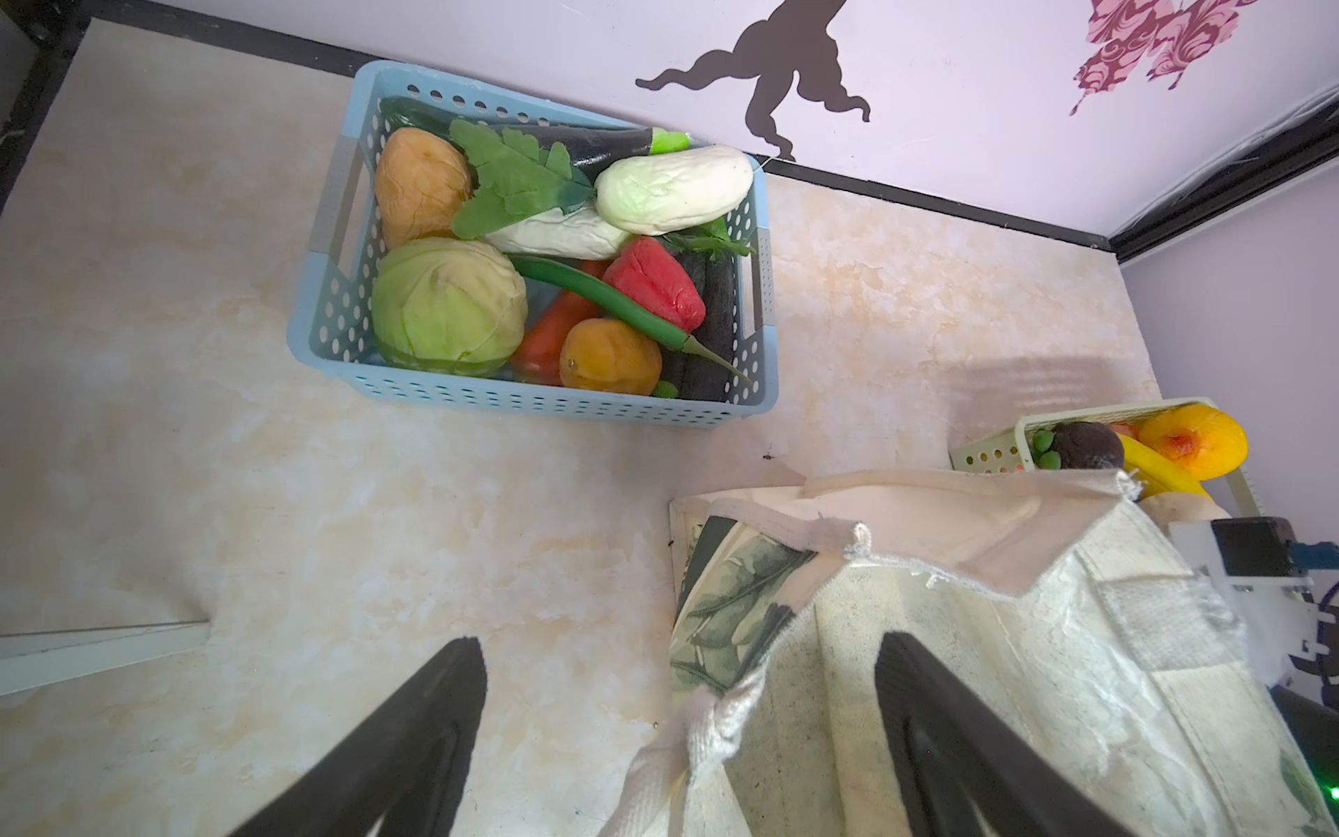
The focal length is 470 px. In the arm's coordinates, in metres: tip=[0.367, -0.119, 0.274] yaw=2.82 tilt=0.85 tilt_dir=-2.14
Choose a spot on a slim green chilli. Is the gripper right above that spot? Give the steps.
Slim green chilli: pixel (537, 268)
Spot straight below the gripper: (573, 607)
Offset right in the picture ≈ -0.044 m
Offset up in the picture ≈ 0.219 m
Picture right, in the arm's axes = (cos(yaw), sin(yaw)) = (cos(2.82), sin(2.82)) = (-0.949, 0.316)
Picture up, in the arm's axes = (-sin(yaw), cos(yaw)) = (-0.316, -0.949)
Move = offset right * picture right + offset up * picture up = -0.044 * (-0.949, 0.316) + 0.219 * (-0.316, -0.949) = (-0.027, -0.222) m
Goal = tip + move = (0.367, -0.119) + (-0.027, -0.222) = (0.340, -0.341) m
Distance to move = sqrt((-0.027)^2 + (-0.222)^2) = 0.224 m
Lined up (within 0.02 m)? 0.224 >= 0.02, so no
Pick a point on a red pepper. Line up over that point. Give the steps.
Red pepper: pixel (653, 280)
Spot straight below the gripper: (573, 607)
Offset right in the picture ≈ 0.037 m
Offset up in the picture ≈ 0.205 m
Picture right, in the arm's axes = (cos(yaw), sin(yaw)) = (cos(2.82), sin(2.82)) = (-0.949, 0.316)
Picture up, in the arm's axes = (-sin(yaw), cos(yaw)) = (-0.316, -0.949)
Move = offset right * picture right + offset up * picture up = 0.037 * (-0.949, 0.316) + 0.205 * (-0.316, -0.949) = (-0.100, -0.183) m
Goal = tip + move = (0.367, -0.119) + (-0.100, -0.183) = (0.267, -0.302) m
Distance to move = sqrt((-0.100)^2 + (-0.183)^2) = 0.209 m
Lined up already (within 0.02 m)? 0.209 >= 0.02, so no
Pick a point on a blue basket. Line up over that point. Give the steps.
Blue basket: pixel (332, 341)
Spot straight below the gripper: (573, 607)
Offset right in the picture ≈ -0.155 m
Offset up in the picture ≈ 0.142 m
Picture right, in the arm's axes = (cos(yaw), sin(yaw)) = (cos(2.82), sin(2.82)) = (-0.949, 0.316)
Picture up, in the arm's axes = (-sin(yaw), cos(yaw)) = (-0.316, -0.949)
Move = offset right * picture right + offset up * picture up = -0.155 * (-0.949, 0.316) + 0.142 * (-0.316, -0.949) = (0.102, -0.184) m
Goal = tip + move = (0.367, -0.119) + (0.102, -0.184) = (0.469, -0.303) m
Distance to move = sqrt(0.102^2 + (-0.184)^2) = 0.210 m
Lined up already (within 0.02 m)? 0.210 >= 0.02, so no
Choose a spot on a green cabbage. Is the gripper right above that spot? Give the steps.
Green cabbage: pixel (448, 289)
Spot straight below the gripper: (573, 607)
Offset right in the picture ≈ -0.090 m
Offset up in the picture ≈ 0.168 m
Picture right, in the arm's axes = (cos(yaw), sin(yaw)) = (cos(2.82), sin(2.82)) = (-0.949, 0.316)
Picture up, in the arm's axes = (-sin(yaw), cos(yaw)) = (-0.316, -0.949)
Move = offset right * picture right + offset up * picture up = -0.090 * (-0.949, 0.316) + 0.168 * (-0.316, -0.949) = (0.032, -0.188) m
Goal = tip + move = (0.367, -0.119) + (0.032, -0.188) = (0.399, -0.307) m
Distance to move = sqrt(0.032^2 + (-0.188)^2) = 0.191 m
Lined up (within 0.02 m)? 0.191 >= 0.02, so no
